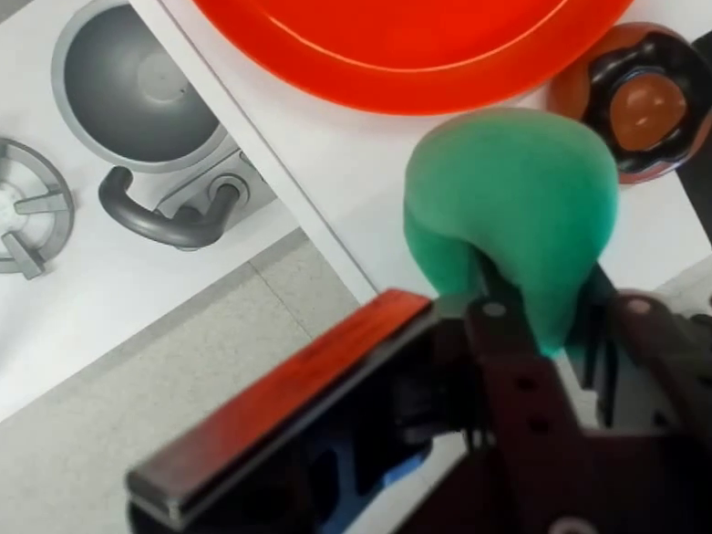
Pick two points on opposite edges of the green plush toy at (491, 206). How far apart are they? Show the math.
Physical size ≈ 5.1 cm
Edge pixels: (407, 170), (598, 254)
Size in pixels = √((598 − 407)² + (254 − 170)²) = 209 px
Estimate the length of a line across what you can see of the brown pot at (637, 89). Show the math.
Physical size ≈ 5.5 cm
Edge pixels: (591, 47), (694, 152)
Size in pixels = √((694 − 591)² + (152 − 47)²) = 147 px
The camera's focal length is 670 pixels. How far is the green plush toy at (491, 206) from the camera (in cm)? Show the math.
Distance from the camera = focal length × physical size / size in pixels = 670 × 5.1 / 209 = 16.3 cm
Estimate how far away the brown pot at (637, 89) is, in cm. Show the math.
Distance from the camera = focal length × physical size / size in pixels = 670 × 5.5 / 147 = 25.1 cm
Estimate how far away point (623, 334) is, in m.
0.120
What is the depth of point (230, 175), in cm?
62.9
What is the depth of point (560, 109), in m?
0.248
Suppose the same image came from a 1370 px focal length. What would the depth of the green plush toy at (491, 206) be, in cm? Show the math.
Distance from the camera = focal length × physical size / size in pixels = 1370 × 5.1 / 209 = 33.4 cm
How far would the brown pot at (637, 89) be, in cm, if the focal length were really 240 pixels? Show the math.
Distance from the camera = focal length × physical size / size in pixels = 240 × 5.5 / 147 = 9.0 cm
